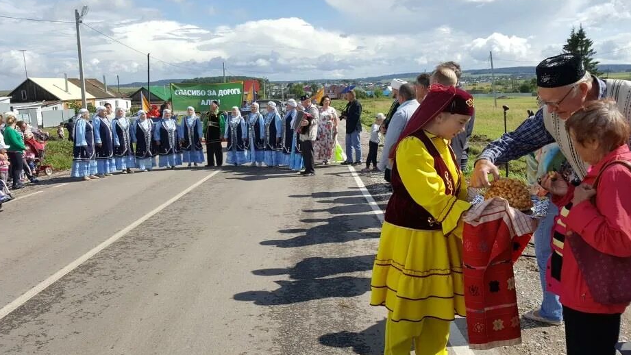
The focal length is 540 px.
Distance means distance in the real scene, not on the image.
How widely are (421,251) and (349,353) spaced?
135cm

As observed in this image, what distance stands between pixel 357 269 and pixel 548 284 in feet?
11.2

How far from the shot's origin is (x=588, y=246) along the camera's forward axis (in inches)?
91.4

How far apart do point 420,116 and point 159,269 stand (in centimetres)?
409

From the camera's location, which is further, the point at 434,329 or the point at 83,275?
the point at 83,275

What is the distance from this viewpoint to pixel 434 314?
10.4 ft

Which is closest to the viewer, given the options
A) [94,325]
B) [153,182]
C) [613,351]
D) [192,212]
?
[613,351]

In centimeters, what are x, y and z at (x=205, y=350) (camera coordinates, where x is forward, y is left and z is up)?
(412, 84, -131)

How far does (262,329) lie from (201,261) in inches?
84.4

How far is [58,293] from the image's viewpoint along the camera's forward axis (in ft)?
17.9

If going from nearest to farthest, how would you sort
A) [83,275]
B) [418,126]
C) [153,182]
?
[418,126] < [83,275] < [153,182]

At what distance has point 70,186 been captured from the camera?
13057 mm

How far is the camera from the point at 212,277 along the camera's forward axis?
5.81 m

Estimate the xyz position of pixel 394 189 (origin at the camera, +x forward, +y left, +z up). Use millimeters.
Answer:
(3255, -473, -72)

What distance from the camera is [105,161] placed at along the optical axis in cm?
1510

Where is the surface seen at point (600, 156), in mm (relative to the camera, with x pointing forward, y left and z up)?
(2391, -1255, 92)

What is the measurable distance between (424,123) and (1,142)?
12590 mm

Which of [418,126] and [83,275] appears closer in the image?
[418,126]

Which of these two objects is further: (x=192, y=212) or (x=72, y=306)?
(x=192, y=212)

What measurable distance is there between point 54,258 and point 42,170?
10.9 m

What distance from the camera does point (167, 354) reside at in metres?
4.06

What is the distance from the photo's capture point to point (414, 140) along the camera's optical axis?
3037 millimetres

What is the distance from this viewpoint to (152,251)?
690 centimetres
